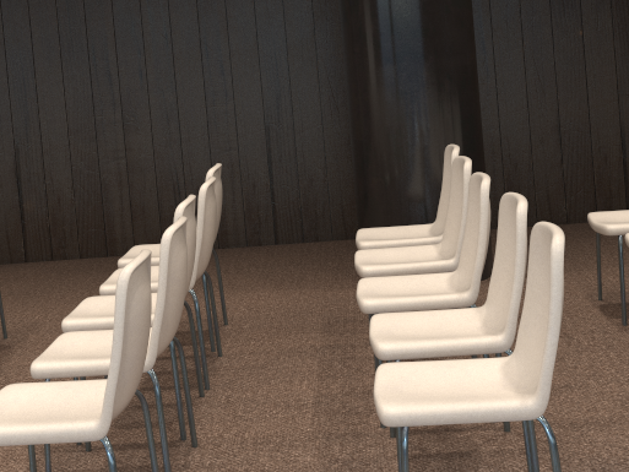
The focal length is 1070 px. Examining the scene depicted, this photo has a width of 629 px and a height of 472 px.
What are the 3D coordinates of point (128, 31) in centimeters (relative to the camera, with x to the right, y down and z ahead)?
(-139, -153, 787)

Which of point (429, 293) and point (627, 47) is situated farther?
point (627, 47)

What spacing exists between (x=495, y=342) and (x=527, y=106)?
4683mm

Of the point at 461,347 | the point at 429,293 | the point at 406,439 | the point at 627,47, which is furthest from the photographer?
the point at 627,47

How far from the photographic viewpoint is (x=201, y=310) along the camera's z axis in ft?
20.6

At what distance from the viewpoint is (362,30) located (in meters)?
6.25

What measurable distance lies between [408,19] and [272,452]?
9.77 ft

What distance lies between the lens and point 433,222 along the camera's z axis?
249 inches

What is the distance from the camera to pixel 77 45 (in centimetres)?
790

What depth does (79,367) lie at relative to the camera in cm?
363

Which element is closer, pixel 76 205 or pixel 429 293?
pixel 429 293

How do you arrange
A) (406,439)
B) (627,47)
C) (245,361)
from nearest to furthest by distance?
(406,439) < (245,361) < (627,47)

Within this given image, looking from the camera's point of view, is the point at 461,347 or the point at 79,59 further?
the point at 79,59

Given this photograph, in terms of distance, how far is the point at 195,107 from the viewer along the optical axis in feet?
26.2

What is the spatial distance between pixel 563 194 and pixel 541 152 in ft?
1.13

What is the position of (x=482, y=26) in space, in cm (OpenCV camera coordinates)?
(123, -153, 785)

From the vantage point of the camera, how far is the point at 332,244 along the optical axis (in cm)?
799

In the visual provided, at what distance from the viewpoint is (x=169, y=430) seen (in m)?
4.34

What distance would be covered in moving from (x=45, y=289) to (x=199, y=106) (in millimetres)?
1816

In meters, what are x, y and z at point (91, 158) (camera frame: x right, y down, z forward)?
(-1.69, -0.58, 8.05)

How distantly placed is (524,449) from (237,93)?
4.57 metres

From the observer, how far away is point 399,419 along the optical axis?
298cm

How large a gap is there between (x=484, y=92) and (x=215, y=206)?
359 cm
